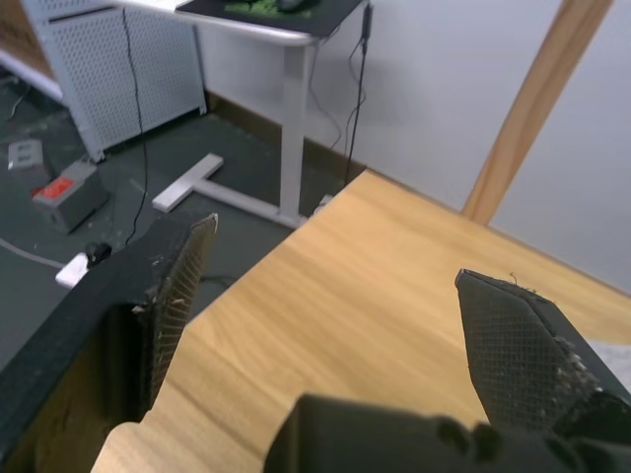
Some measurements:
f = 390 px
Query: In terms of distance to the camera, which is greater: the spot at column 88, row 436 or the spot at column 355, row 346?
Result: spot at column 355, row 346
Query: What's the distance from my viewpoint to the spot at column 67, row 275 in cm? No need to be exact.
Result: 106
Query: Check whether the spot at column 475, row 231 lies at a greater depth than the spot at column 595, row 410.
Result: Yes.
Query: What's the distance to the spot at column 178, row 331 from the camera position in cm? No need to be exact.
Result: 8
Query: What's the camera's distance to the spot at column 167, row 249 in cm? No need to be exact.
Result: 7
